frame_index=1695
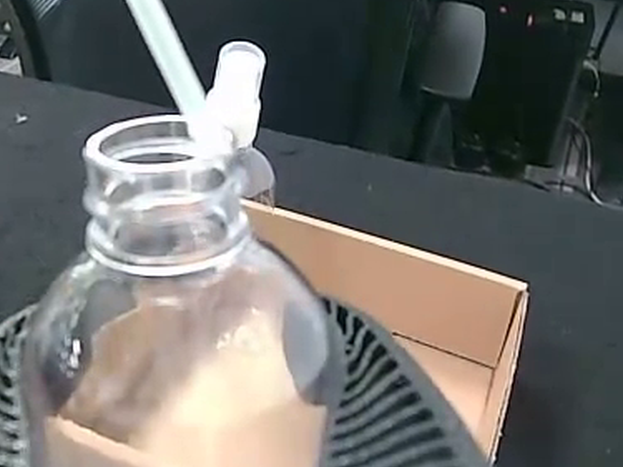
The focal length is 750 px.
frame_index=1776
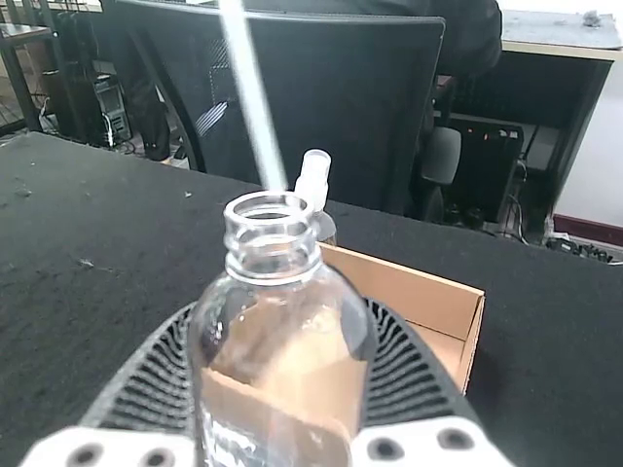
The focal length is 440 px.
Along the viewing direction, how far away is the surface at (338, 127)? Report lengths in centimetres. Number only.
62.1
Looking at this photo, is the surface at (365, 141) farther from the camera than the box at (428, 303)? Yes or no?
yes
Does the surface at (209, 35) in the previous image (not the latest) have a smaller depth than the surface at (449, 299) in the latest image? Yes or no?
no
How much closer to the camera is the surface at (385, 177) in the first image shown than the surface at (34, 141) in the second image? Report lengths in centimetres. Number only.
17.0
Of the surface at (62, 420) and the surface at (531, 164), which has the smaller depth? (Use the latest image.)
surface at (62, 420)
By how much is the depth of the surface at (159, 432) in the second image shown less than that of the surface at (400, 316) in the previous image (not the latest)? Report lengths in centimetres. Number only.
27.7
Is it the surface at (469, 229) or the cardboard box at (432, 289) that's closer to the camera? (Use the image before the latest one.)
cardboard box at (432, 289)
